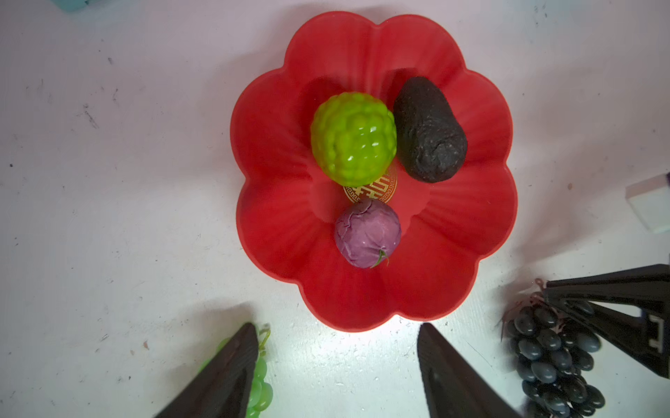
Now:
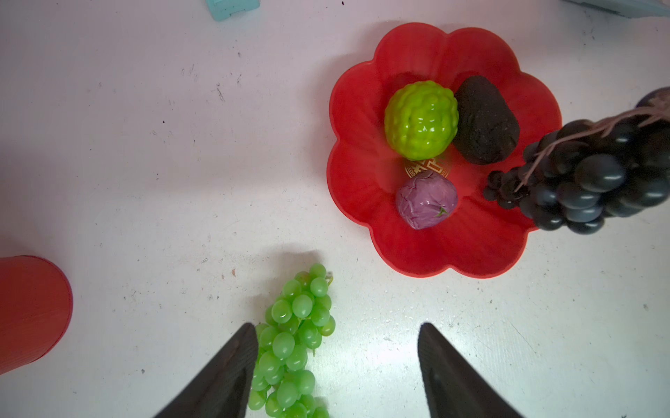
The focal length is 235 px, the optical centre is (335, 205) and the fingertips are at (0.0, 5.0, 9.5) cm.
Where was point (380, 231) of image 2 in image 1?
[314, 283]
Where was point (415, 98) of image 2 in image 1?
[339, 120]
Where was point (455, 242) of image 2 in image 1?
[402, 280]
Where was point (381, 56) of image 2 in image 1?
[295, 59]
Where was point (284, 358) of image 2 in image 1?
out of view
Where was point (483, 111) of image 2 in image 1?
[425, 125]
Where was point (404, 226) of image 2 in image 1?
[345, 269]
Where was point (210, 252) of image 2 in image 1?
[111, 326]
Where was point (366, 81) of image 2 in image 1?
[279, 92]
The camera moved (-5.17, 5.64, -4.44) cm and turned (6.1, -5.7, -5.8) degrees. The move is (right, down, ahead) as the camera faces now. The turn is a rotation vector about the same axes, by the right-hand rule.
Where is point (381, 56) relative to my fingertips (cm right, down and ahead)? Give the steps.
Match in image 1: (295, 59)
Lens distortion: small
Corrected for the turn = (295, 59) rotated by (-6.1, 5.7, 5.8) degrees = (333, 91)
Disparity in x = 333 − 381 = -48 px
Pixels from centre = 333 − 335 = -2 px
Depth = (focal length × move right − pixels from centre × move ahead) ÷ disparity = (235 × (-5.17) − (-2) × (-4.44)) ÷ (-48) = (-1214.95 − 8.88) ÷ (-48) = -1223.83 ÷ (-48) = 25.5 cm
Right of the camera ≈ 5.0 cm
Down from the camera ≈ -15.3 cm
Offset = (right, down, depth) − fingertips = (5.0, -15.3, 25.5) − (0.0, 5.0, 9.5) = (5.0, -20.3, 16.0) cm
Would the fingertips close on that exact spot? no
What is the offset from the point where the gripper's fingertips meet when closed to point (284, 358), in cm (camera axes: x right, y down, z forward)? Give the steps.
Match in image 1: out of view, so can't triangulate
Depth ≈ 19.8 cm
Right of the camera ≈ -4.3 cm
Down from the camera ≈ 12.1 cm
Offset = (right, down, depth) − fingertips = (-4.3, 12.1, 19.8) − (0.0, 5.0, 9.5) = (-4.3, 7.1, 10.3) cm
Would the fingertips close on that exact spot? no
